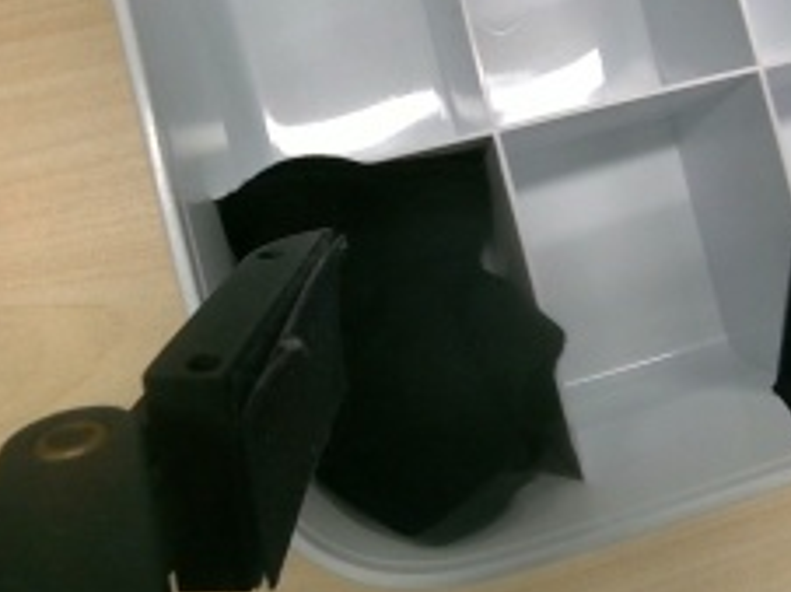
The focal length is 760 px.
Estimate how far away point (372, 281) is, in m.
0.159
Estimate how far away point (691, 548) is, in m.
0.220
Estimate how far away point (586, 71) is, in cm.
21.7
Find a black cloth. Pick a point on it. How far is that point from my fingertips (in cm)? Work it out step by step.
Where the fingertips would meet: at (559, 278), depth ≈ 11.2 cm
Black cloth: at (449, 429), depth ≈ 14.1 cm
Ahead = object depth - fingertip depth = 14.1 - 11.2 = 2.9 cm
Right of the fingertips ≈ -1.8 cm
Down from the fingertips ≈ 3.0 cm
Total distance = √(ahead² + right² + down²) = √(2.9² + (-1.8)² + 3.0²) = 4.5 cm
